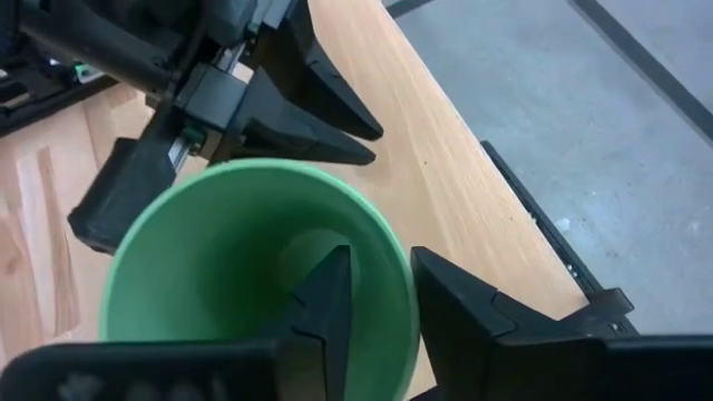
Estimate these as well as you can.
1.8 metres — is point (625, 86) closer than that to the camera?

Yes

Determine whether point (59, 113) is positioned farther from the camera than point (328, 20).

Yes

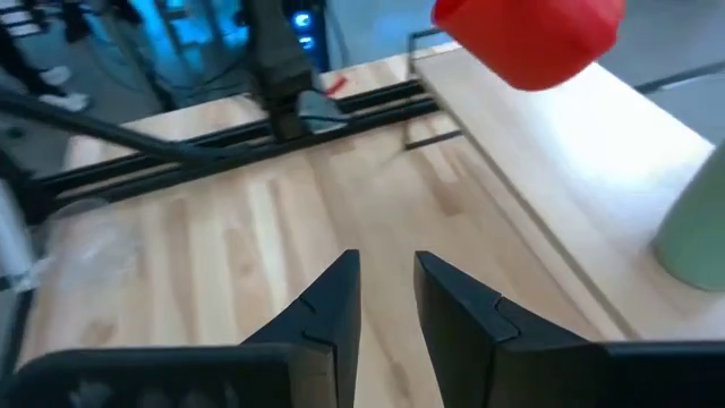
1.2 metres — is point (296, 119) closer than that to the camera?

Yes

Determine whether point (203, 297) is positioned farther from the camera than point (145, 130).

No

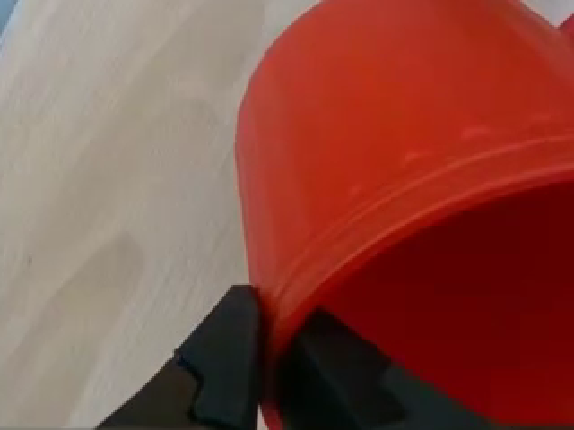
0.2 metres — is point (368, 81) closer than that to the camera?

Yes

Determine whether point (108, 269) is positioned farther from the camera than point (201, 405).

Yes

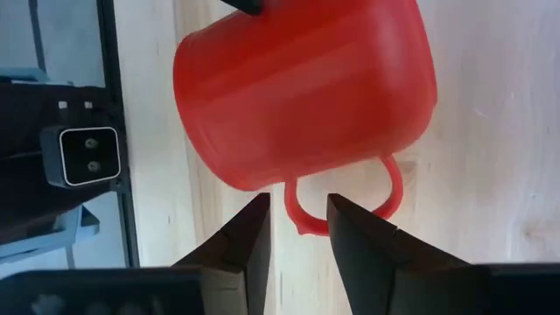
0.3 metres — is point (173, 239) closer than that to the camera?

Yes

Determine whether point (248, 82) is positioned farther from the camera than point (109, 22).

No

